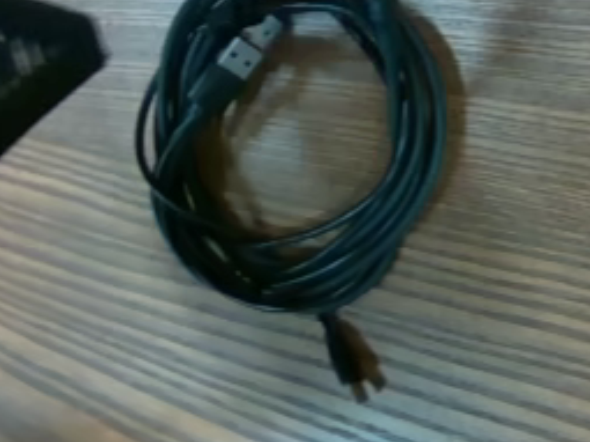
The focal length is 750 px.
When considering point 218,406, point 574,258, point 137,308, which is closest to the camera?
point 574,258

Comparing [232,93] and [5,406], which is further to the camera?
[5,406]

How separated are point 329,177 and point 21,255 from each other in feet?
0.575

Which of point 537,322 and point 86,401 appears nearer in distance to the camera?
point 537,322

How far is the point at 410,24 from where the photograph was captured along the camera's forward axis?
0.250m

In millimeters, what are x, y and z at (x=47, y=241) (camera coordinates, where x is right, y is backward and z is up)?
(-112, -364, -11)

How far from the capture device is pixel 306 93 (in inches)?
11.05

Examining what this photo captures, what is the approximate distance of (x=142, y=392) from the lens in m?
0.331

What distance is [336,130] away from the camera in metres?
0.273

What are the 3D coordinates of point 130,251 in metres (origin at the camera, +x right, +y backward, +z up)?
(-0.069, -0.334, -0.014)

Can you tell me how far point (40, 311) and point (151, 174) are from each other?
108 mm

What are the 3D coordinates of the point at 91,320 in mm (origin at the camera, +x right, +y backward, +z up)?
(-90, -349, -45)

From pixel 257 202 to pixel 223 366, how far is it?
2.68 inches

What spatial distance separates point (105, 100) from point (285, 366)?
0.464 ft

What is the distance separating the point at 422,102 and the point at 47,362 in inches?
8.87

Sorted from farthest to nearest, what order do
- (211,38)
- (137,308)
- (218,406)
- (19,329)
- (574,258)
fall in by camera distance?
1. (19,329)
2. (137,308)
3. (218,406)
4. (211,38)
5. (574,258)

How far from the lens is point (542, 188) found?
0.752ft

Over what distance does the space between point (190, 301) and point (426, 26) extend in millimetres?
144

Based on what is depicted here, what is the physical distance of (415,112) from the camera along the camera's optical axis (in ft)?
0.793

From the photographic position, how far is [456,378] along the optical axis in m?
0.246

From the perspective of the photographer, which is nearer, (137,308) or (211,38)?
(211,38)

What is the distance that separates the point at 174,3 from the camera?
0.317 meters

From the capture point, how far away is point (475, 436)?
24.2 cm
